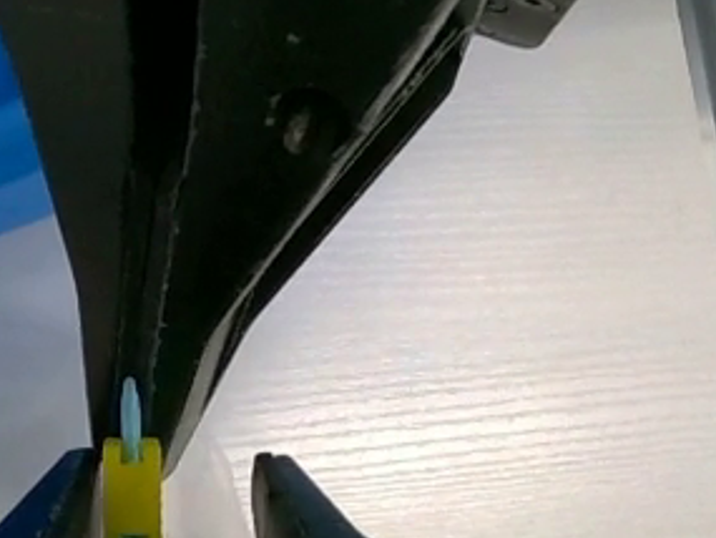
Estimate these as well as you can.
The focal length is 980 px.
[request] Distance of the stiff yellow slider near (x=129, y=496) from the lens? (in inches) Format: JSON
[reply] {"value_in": 4.8}
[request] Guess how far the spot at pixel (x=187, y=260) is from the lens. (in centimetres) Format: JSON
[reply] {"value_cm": 11.1}
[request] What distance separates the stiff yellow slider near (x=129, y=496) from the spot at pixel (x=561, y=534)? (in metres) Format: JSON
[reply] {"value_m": 0.250}
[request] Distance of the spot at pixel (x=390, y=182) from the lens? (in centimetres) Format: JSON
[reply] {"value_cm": 36.6}
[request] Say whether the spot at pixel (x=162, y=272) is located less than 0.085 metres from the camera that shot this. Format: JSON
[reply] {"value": false}
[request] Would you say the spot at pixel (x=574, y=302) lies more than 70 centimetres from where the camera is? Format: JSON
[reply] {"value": false}
